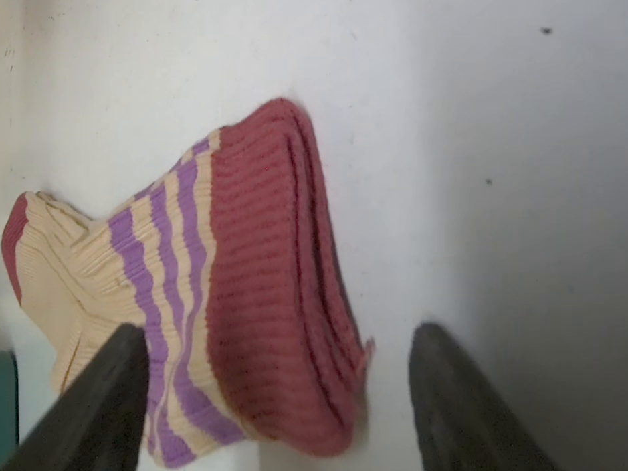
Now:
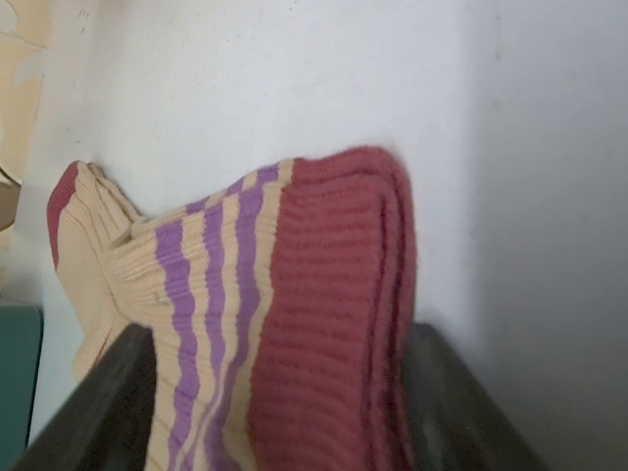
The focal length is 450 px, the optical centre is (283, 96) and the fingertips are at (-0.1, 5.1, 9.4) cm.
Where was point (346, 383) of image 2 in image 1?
[281, 289]
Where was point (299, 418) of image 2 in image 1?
[248, 334]
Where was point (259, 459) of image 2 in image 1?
[221, 381]
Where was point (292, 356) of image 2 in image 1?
[237, 287]
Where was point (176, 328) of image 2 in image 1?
[139, 305]
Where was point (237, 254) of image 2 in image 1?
[182, 222]
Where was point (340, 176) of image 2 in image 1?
[254, 130]
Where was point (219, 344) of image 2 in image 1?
[178, 305]
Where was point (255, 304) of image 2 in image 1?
[203, 258]
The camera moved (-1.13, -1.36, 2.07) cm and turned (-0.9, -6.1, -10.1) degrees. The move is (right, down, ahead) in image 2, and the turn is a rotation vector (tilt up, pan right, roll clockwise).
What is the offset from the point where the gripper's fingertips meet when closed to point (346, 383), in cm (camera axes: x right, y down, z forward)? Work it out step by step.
In image 1: (281, 289)
Lens distortion: small
Without the rotation = (281, 289) rotated by (0.9, 6.1, 10.1) degrees = (296, 282)
Shift in y = 282 - 383 = -101 px
Pixels from centre = 282 - 96 = 186 px
Depth = (focal length * move down - pixels from centre * move ahead) / shift = (450 * (-1.36) - 186 * 2.07) / (-101) = (-612 - 385.02) / (-101) = -997.02 / (-101) = 9.9 cm
Right of the camera ~ 1.4 cm
Down from the camera ~ 5.9 cm
Offset = (right, down, depth) - fingertips = (1.4, 5.9, 9.9) - (-0.1, 5.1, 9.4) = (1.5, 0.8, 0.5) cm
Would the fingertips close on that exact spot? yes
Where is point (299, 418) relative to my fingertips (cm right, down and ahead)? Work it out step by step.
In image 1: (248, 334)
Lens distortion: small
Without the rotation = (248, 334) rotated by (0.9, 6.1, 10.1) degrees = (256, 318)
Shift in y = 318 - 418 = -100 px
Pixels from centre = 318 - 96 = 222 px
Depth = (focal length * move down - pixels from centre * move ahead) / shift = (450 * (-1.36) - 222 * 2.07) / (-100) = (-612 - 459.54) / (-100) = -1071.54 / (-100) = 10.7 cm
Right of the camera ~ 0.4 cm
Down from the camera ~ 7.2 cm
Offset = (right, down, depth) - fingertips = (0.4, 7.2, 10.7) - (-0.1, 5.1, 9.4) = (0.5, 2.1, 1.3) cm
Would the fingertips close on that exact spot? no
